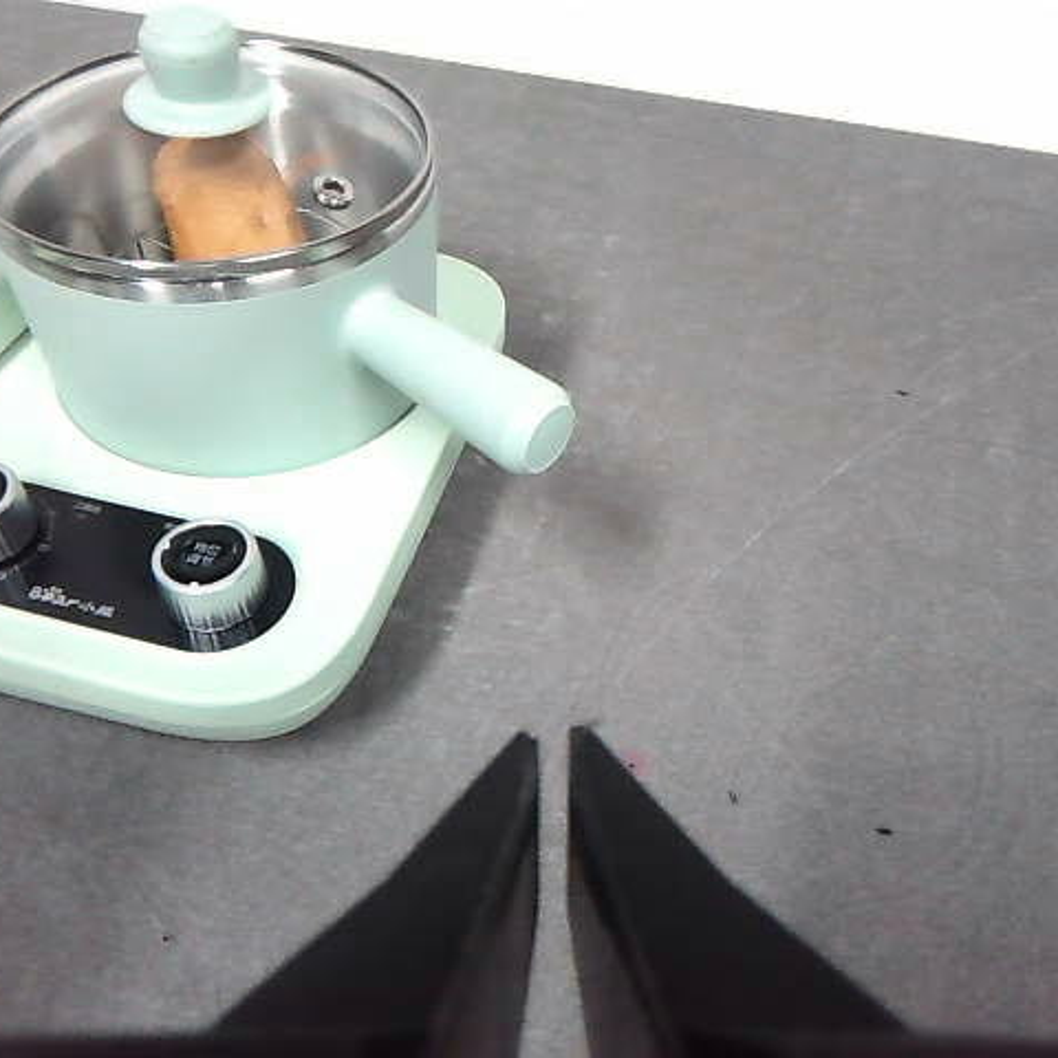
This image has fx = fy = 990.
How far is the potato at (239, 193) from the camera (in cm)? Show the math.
Actual span ≈ 4.5 cm
Edge pixels: (159, 204), (286, 188)
Span in the image = sqrt((286 - 159)^2 + (204 - 188)^2) = 128 px
Depth = focal length * actual span / span in the image = 990 * 4.5 / 128 = 34.8 cm
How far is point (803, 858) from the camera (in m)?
0.34
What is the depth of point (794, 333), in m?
0.54
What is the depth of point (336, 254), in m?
0.32
